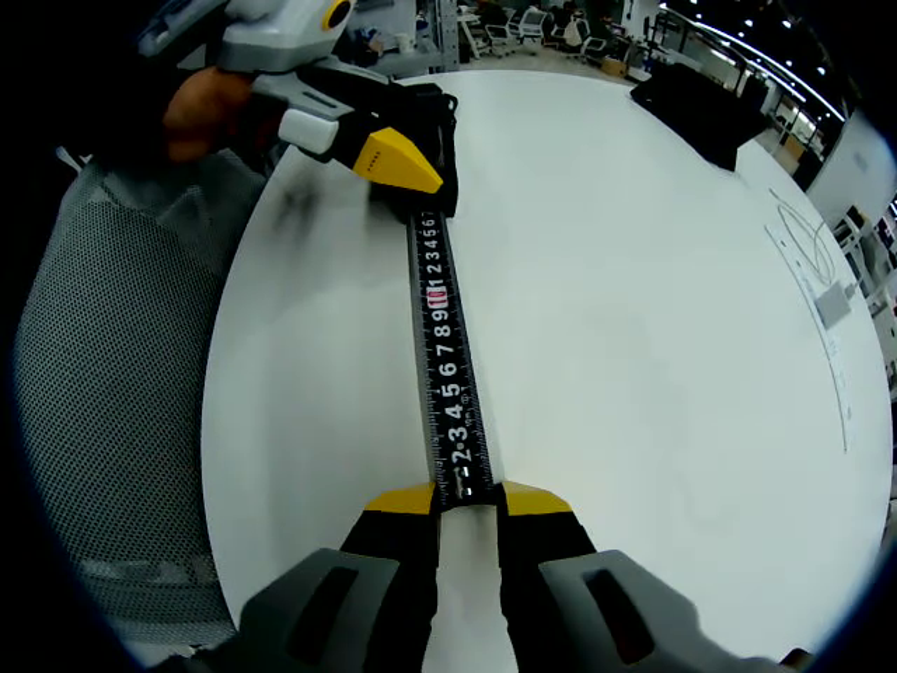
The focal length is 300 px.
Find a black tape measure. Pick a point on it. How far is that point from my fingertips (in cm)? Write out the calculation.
Where the fingertips would meet: pixel (469, 479), depth ≈ 12.5 cm
Black tape measure: pixel (453, 417), depth ≈ 12.4 cm
Ahead = object depth - fingertip depth = 12.4 - 12.5 = -0.1 cm
Right of the fingertips ≈ -0.7 cm
Down from the fingertips ≈ -3.1 cm
Distance = sqrt(ahead^2 + right^2 + down^2) = sqrt((-0.1)^2 + (-0.7)^2 + (-3.1)^2) = 3.2 cm
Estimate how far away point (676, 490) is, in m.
0.114
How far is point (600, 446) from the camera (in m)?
0.129
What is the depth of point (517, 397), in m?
0.141
